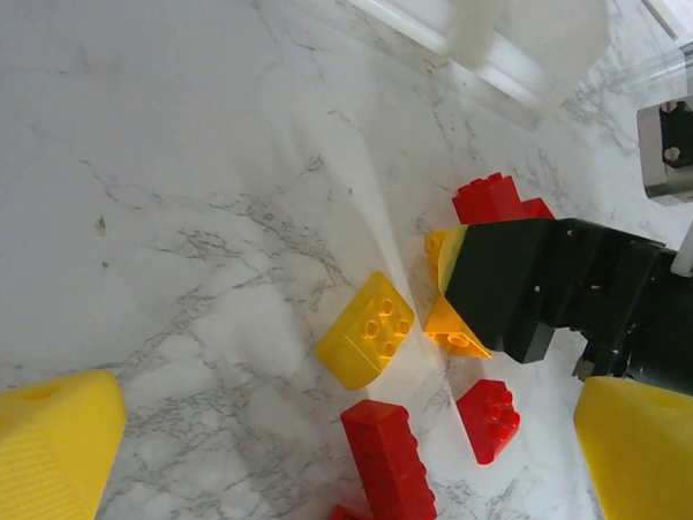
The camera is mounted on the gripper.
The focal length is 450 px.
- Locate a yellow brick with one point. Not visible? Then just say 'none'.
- (369, 331)
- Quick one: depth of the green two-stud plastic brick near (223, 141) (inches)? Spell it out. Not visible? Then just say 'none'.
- none
